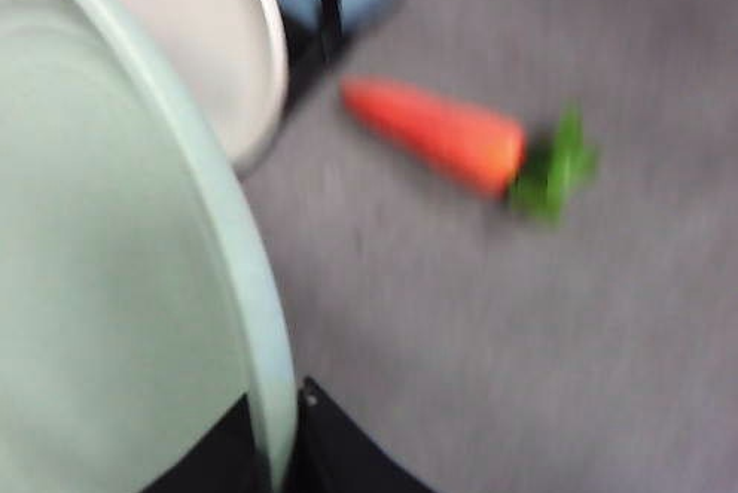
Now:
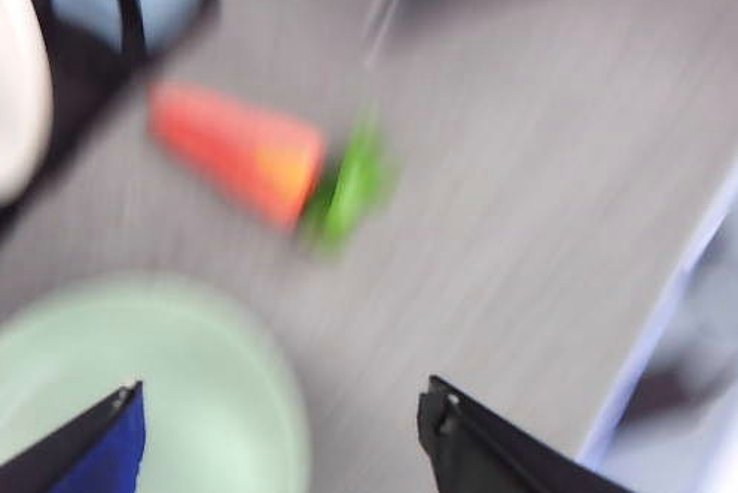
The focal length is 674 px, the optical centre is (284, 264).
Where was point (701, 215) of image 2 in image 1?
out of view
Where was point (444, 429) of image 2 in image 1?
on the gripper
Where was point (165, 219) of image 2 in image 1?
[367, 188]
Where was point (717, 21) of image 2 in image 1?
out of view
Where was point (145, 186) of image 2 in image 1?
[344, 156]
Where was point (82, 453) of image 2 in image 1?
on the gripper
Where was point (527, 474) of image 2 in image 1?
on the gripper
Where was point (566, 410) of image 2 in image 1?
out of view
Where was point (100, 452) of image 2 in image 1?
on the gripper
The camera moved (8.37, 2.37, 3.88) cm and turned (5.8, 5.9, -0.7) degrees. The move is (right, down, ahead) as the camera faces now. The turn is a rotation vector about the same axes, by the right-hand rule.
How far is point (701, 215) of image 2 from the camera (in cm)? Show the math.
Same point in image 1: out of view, so can't triangulate
Estimated depth ≈ 38.6 cm
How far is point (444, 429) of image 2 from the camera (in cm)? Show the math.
Same point in image 1: it moves with the camera, so can't triangulate
Estimated depth ≈ 11.7 cm
